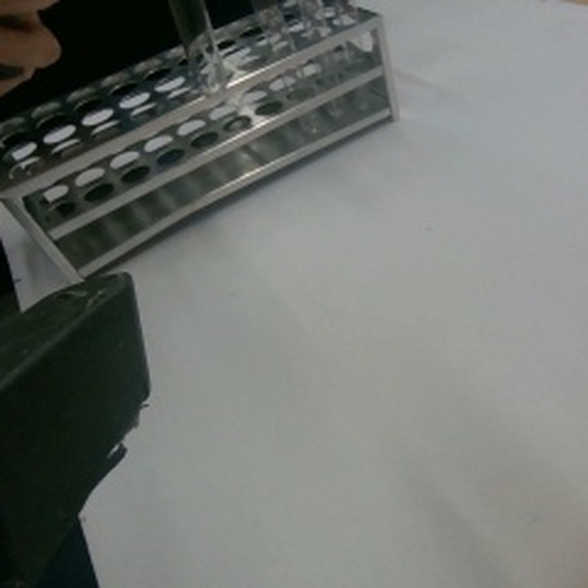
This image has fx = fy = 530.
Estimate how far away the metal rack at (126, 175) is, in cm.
31.1
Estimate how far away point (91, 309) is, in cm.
7.4
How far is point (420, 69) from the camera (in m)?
0.431
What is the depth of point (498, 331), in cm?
23.7
